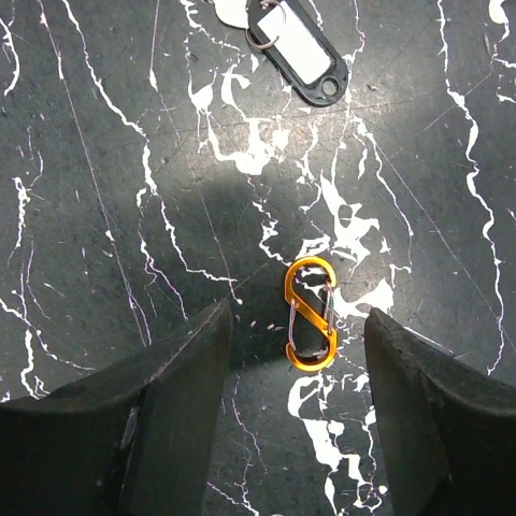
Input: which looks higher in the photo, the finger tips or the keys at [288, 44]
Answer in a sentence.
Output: The keys at [288, 44] is higher in the photo.
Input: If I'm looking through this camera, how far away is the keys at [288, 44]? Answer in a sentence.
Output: The camera's distance to the keys at [288, 44] comes out to 0.162 meters.
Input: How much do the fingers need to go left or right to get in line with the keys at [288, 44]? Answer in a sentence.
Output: The TCP must translate sideways to align with the keys at [288, 44], by 0.004 meters left.
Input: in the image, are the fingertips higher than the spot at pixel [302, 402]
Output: Yes.
